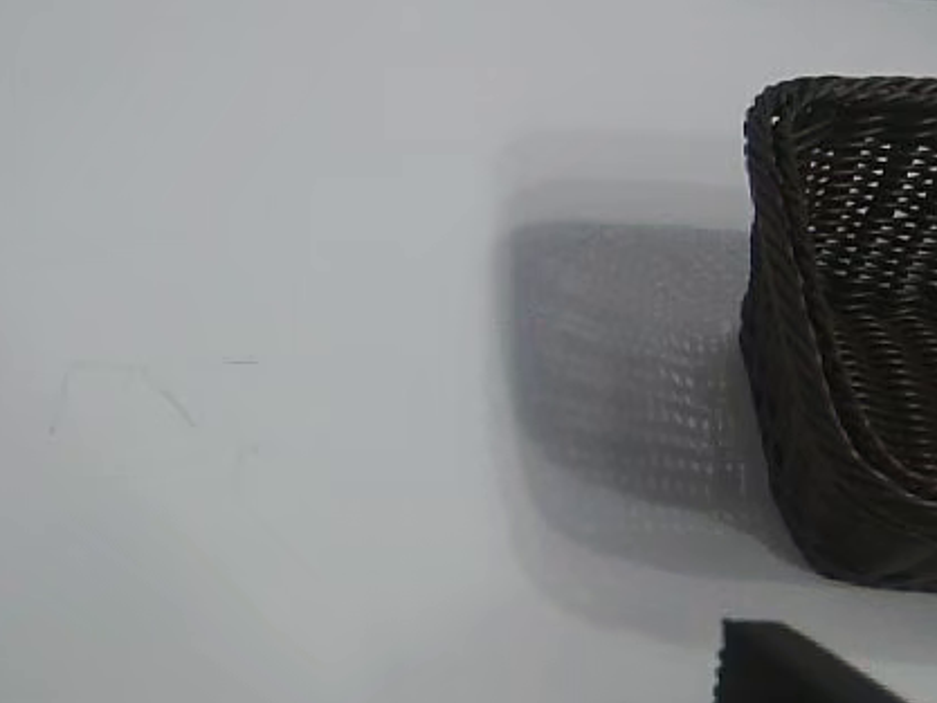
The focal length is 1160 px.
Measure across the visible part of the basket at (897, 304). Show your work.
Physical size ≈ 18.8 cm
Opposite edges: (894, 79), (894, 587)
Size in pixels = 587 - 79 = 508 px
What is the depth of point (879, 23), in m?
0.654
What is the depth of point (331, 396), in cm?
45.6
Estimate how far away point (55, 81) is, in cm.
56.7
